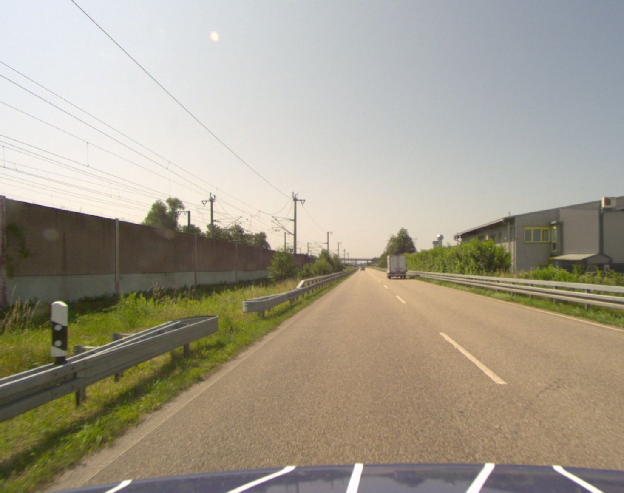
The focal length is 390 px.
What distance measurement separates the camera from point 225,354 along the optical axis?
7592mm

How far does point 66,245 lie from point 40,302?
6.97 feet

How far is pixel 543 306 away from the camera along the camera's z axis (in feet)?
40.6

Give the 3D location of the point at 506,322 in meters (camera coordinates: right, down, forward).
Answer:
(5.44, 2.11, 10.07)

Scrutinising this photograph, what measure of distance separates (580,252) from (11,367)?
111ft

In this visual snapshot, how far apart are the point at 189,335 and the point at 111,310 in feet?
24.0

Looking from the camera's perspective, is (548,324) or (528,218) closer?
(548,324)

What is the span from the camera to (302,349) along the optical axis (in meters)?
8.10

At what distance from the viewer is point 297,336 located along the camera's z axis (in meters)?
9.55

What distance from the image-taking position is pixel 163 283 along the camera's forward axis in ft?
66.9

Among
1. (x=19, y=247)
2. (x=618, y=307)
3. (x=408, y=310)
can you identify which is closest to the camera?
(x=618, y=307)

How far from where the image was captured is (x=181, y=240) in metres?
22.5

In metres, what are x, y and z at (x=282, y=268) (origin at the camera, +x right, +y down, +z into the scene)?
(-2.36, 1.98, 34.26)

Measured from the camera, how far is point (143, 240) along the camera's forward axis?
61.6 feet

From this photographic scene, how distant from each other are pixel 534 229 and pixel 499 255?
359 inches

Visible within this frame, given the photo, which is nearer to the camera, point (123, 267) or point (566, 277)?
point (566, 277)

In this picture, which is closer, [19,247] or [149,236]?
[19,247]

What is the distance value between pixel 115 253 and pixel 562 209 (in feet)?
102

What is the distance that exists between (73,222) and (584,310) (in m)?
17.6

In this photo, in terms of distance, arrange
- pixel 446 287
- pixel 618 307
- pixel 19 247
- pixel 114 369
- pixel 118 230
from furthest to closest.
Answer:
1. pixel 446 287
2. pixel 118 230
3. pixel 19 247
4. pixel 618 307
5. pixel 114 369

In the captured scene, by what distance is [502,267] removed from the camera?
77.7 feet

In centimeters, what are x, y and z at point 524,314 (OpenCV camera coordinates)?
(683, 217, 1150)

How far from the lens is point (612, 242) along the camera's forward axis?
1103 inches
